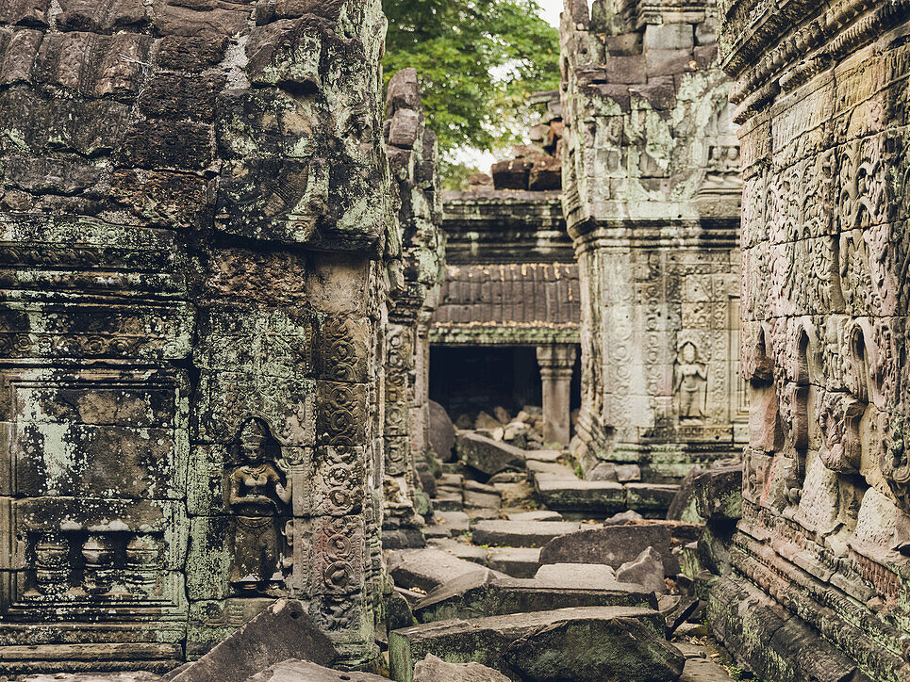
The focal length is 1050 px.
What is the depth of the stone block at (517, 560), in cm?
756.2
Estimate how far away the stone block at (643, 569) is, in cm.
684.0
